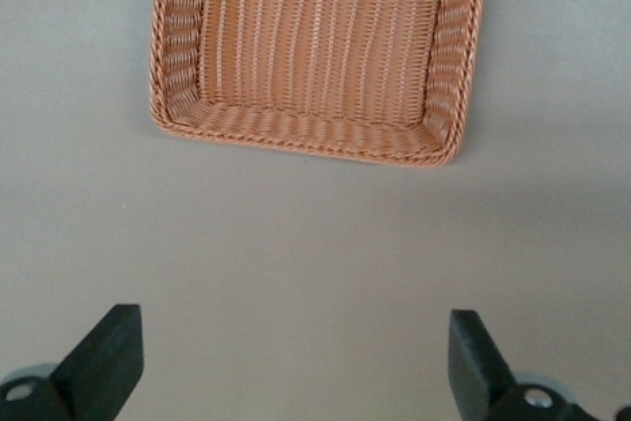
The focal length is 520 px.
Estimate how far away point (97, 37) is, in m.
0.626
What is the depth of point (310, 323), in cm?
66.9
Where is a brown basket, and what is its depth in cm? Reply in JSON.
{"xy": [312, 34], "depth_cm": 61.3}
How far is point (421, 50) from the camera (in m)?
0.611
